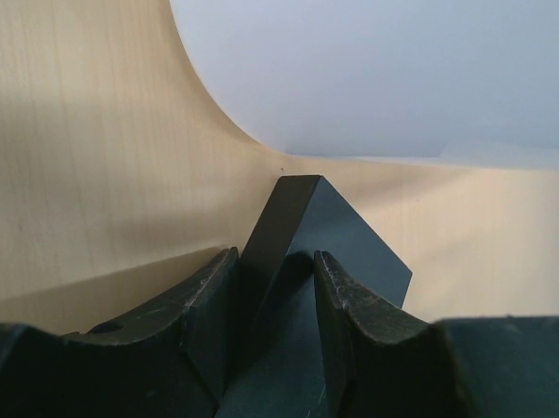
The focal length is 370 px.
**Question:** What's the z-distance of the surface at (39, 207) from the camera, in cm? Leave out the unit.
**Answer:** 10.7

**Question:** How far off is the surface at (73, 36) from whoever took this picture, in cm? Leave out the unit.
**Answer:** 11.1

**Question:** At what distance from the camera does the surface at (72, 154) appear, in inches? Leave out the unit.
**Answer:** 4.4

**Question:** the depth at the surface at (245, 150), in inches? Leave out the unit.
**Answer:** 6.1

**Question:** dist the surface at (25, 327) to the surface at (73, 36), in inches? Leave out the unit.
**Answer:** 4.1

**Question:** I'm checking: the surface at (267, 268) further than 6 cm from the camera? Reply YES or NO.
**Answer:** YES.

